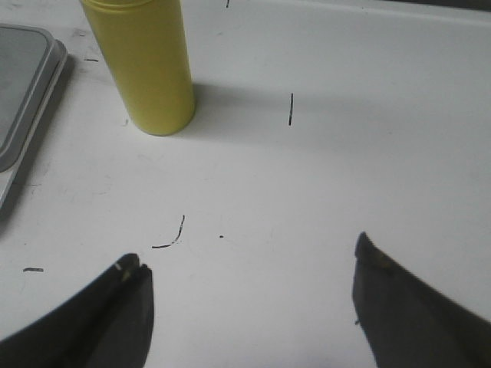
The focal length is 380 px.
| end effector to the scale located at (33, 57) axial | 255 mm |
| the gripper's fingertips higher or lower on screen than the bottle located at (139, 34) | lower |
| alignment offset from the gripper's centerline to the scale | 192 mm left and 50 mm up |
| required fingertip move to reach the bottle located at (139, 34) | 70 mm left, 70 mm up and 159 mm forward |
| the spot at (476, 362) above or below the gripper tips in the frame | below |
